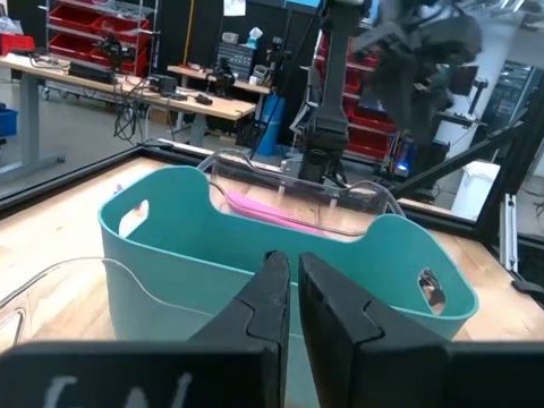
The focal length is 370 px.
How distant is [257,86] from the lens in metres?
4.054

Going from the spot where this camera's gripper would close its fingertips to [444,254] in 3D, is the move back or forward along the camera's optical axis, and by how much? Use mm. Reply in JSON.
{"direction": "forward", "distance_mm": 207}

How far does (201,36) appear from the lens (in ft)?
14.774

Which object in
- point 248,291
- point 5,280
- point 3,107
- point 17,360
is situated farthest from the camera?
point 3,107

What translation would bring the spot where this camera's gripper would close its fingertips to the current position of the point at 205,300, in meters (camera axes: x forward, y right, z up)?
(0.129, -0.051, -0.043)

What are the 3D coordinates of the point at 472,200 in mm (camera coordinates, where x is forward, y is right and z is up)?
(787, 425, 8)

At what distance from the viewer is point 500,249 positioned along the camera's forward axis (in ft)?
2.259

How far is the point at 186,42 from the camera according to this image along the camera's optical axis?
4515 millimetres

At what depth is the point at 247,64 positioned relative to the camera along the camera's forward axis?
4471 millimetres

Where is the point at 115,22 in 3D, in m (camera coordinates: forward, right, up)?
(4.344, -1.887, 2.184)

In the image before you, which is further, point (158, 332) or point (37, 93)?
point (37, 93)

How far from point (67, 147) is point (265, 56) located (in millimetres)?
2527

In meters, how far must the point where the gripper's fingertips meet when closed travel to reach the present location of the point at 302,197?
0.644

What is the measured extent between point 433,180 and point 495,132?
147 mm

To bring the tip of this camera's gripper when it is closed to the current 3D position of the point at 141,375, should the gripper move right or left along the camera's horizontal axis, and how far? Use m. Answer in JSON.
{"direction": "left", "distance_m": 0.020}

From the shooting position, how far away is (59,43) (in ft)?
14.471

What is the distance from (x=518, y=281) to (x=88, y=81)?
2.170 metres

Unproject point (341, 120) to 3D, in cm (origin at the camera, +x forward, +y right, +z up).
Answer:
(70.3, 13.2, 15.8)

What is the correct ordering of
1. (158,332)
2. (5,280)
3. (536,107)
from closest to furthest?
(158,332) → (5,280) → (536,107)

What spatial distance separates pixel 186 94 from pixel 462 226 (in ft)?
5.926

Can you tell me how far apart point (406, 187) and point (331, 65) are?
0.278m

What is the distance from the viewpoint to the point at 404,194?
0.735m

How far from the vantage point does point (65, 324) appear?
316 mm

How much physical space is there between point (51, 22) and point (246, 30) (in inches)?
92.07

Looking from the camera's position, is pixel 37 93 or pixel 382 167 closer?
pixel 37 93

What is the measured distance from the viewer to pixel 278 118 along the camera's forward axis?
402.7cm

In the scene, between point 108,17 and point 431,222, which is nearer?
point 431,222
